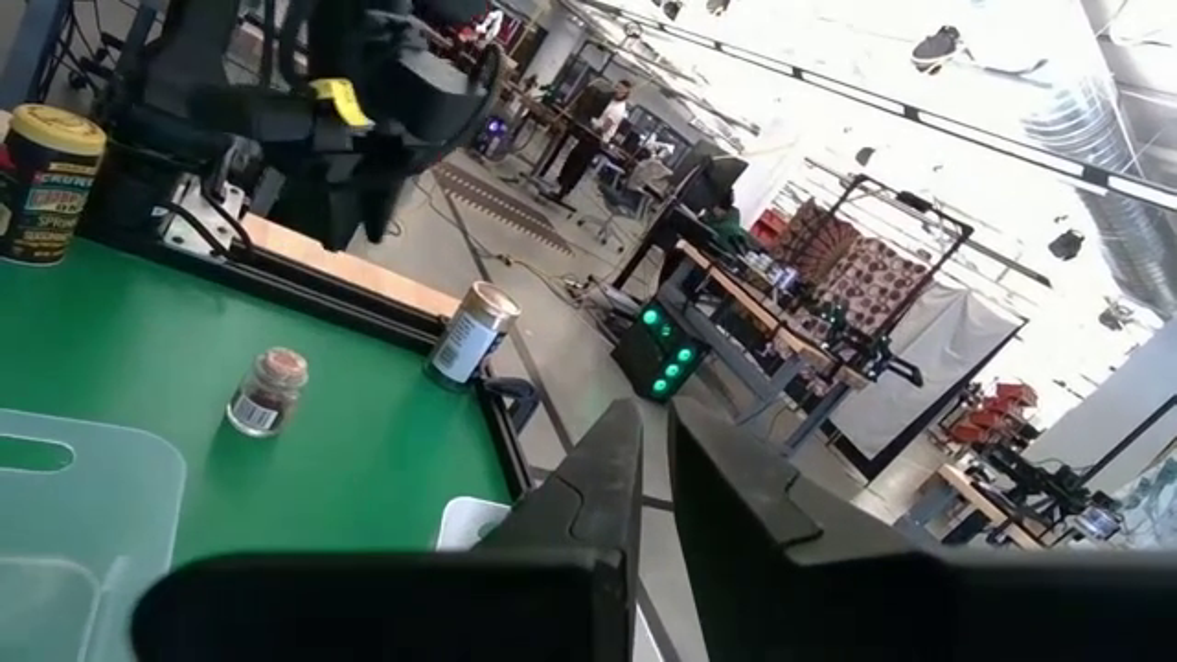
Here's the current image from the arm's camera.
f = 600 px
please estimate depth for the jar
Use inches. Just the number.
16.8

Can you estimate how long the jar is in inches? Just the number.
2.7

